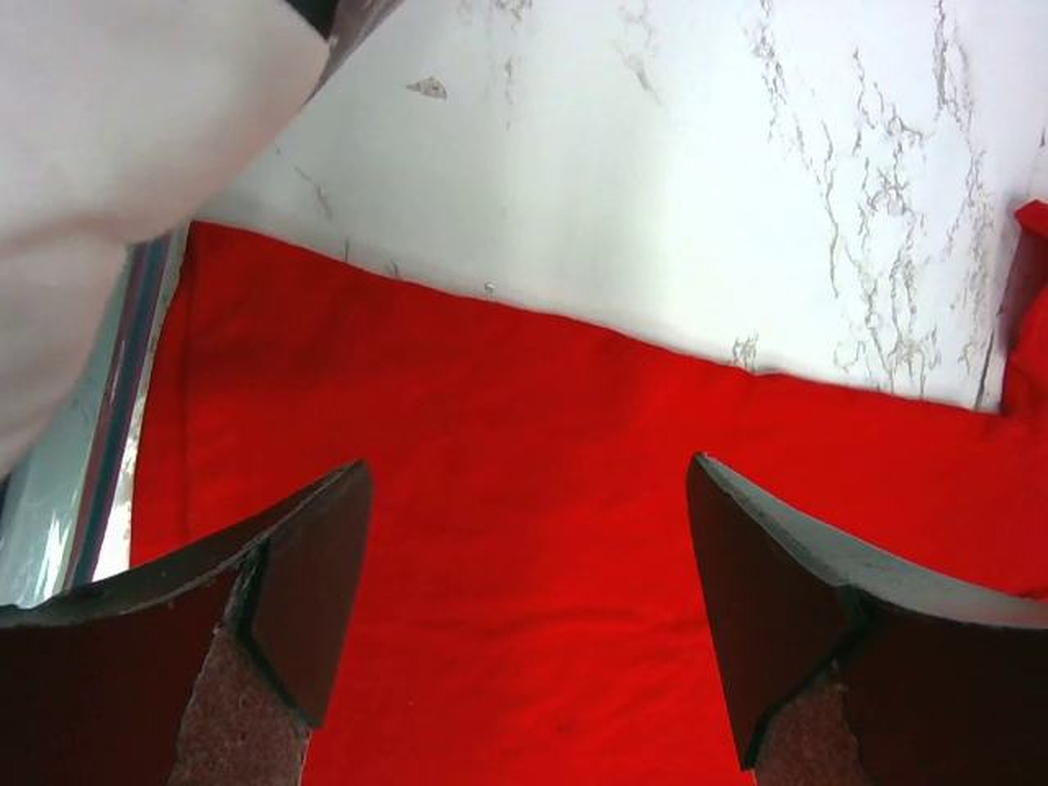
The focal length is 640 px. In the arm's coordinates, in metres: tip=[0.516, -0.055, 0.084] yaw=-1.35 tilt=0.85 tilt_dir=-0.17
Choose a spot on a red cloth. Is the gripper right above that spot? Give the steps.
Red cloth: pixel (529, 647)
Spot straight below the gripper: (448, 433)
Error right in the picture ~ 0.029 m
Error up in the picture ~ -0.082 m
Picture right, in the arm's axes = (cos(yaw), sin(yaw)) = (cos(-1.35), sin(-1.35)) = (0.219, -0.976)
Picture up, in the arm's axes = (-sin(yaw), cos(yaw)) = (0.976, 0.219)
Move = error right * picture right + error up * picture up = 0.029 * (0.219, -0.976) + (-0.082) * (0.976, 0.219) = (-0.074, -0.046) m
Goal = tip + move = (0.516, -0.055) + (-0.074, -0.046) = (0.442, -0.101) m
Distance to move = sqrt((-0.074)**2 + (-0.046)**2) = 0.087 m
Lined up (within 0.02 m)? 0.087 >= 0.02, so no
